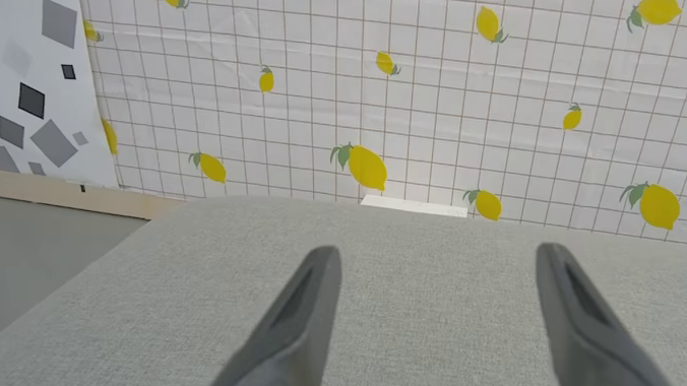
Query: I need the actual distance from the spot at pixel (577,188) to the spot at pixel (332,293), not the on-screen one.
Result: 94.1 centimeters
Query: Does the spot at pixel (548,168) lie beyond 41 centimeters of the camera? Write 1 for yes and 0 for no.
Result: 1
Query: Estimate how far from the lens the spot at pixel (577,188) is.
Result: 91.7 centimeters
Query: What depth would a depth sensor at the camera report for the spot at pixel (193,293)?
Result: 36.6 centimeters
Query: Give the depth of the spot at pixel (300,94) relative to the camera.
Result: 99.0 centimeters
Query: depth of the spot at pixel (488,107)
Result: 90.4 centimeters
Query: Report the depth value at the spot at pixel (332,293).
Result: 9.5 centimeters
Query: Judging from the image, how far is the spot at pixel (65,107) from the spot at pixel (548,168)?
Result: 100.2 centimeters
